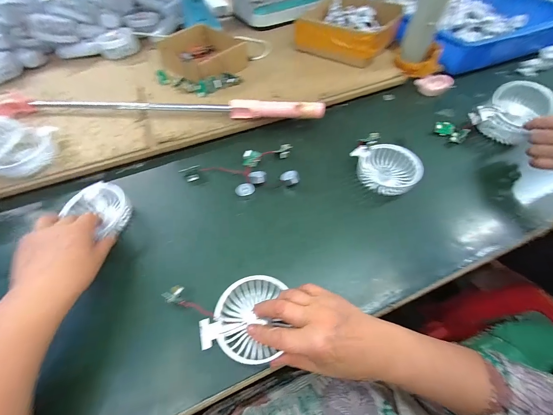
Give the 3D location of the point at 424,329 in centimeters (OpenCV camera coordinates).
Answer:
(54.3, 44.7, 89.2)

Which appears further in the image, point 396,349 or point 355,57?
point 355,57

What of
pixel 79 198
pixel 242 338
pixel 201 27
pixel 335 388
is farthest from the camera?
pixel 201 27

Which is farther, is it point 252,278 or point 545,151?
point 545,151

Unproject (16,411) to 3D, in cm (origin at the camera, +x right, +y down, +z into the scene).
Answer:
(-22.6, 17.8, 21.2)

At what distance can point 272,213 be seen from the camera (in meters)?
0.387

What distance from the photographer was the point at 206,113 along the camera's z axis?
48.2 cm

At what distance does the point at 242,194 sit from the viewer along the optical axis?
1.281ft

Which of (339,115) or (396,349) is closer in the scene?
(396,349)

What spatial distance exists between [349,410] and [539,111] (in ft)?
1.811

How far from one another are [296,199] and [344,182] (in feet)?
0.286

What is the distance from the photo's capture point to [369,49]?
1.642 feet

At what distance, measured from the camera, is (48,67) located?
580 millimetres

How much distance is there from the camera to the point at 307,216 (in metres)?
0.392

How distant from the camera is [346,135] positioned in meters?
0.473

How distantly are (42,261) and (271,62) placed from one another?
21.92 inches

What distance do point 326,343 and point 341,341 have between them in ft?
0.052

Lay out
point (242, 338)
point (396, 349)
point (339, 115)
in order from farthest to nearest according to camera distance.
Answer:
1. point (339, 115)
2. point (242, 338)
3. point (396, 349)

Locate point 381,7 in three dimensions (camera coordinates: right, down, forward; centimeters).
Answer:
(25.5, -48.5, 58.9)

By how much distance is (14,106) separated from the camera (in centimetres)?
47.3

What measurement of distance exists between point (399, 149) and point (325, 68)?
276 mm

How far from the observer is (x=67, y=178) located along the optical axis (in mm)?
398

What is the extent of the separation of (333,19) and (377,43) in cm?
16.4
